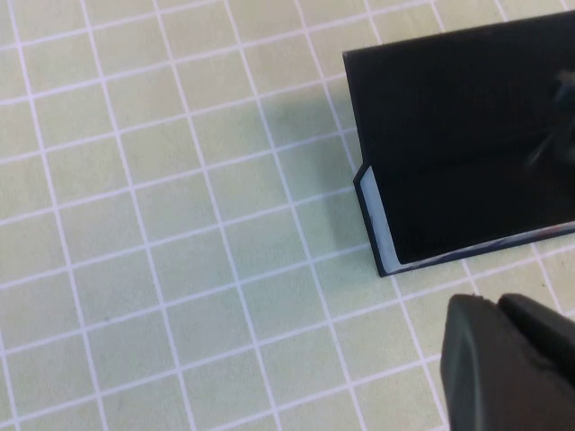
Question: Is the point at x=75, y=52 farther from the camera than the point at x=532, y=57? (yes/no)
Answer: yes

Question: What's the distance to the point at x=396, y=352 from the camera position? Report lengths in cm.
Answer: 34 cm

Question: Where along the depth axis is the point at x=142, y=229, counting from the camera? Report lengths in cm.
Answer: 35 cm

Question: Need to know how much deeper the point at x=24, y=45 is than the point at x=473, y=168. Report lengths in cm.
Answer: 6 cm

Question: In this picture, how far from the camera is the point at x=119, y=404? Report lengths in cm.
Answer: 33 cm

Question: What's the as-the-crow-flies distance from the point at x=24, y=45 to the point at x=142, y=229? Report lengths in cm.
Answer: 16 cm

